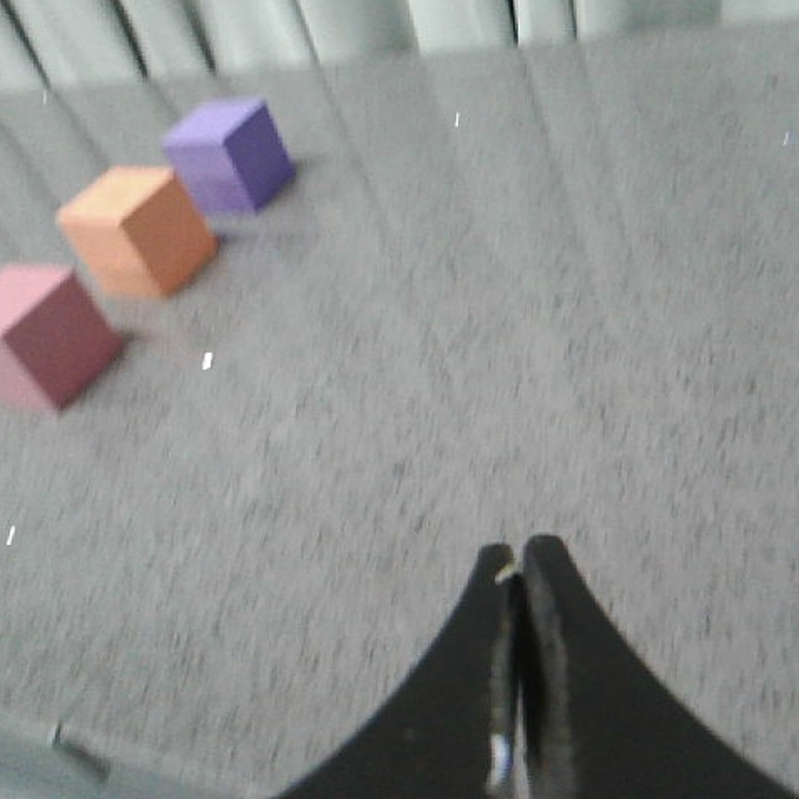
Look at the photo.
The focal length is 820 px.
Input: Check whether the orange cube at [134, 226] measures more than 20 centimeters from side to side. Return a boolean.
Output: false
